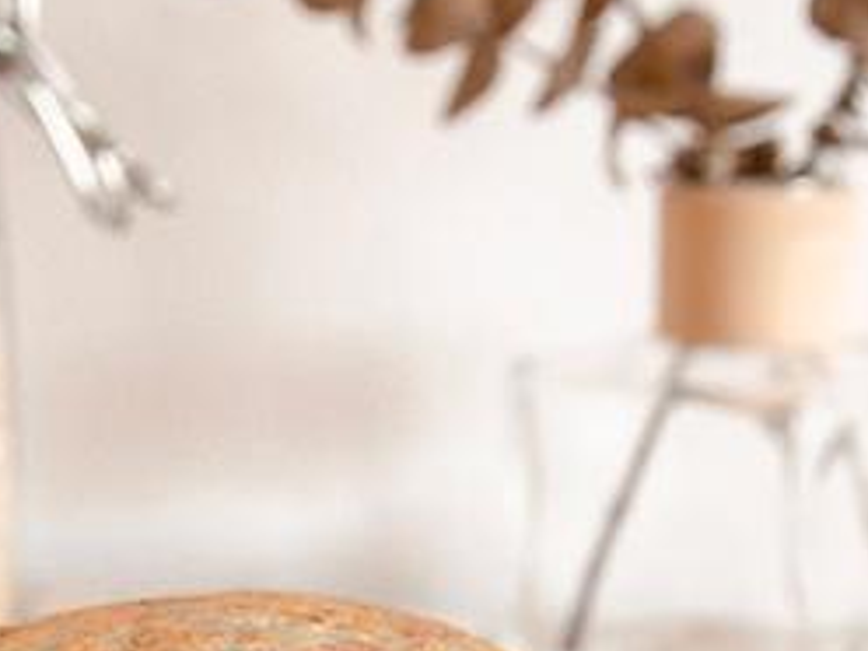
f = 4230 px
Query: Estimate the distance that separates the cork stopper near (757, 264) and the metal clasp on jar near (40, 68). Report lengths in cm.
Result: 11.2 cm
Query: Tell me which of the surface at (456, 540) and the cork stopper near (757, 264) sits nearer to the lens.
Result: the cork stopper near (757, 264)
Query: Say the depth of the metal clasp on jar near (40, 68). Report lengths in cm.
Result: 61.8 cm
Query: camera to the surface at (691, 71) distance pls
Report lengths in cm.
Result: 62.9 cm
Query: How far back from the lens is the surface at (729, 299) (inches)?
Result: 25.2 in
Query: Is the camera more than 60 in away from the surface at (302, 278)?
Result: no
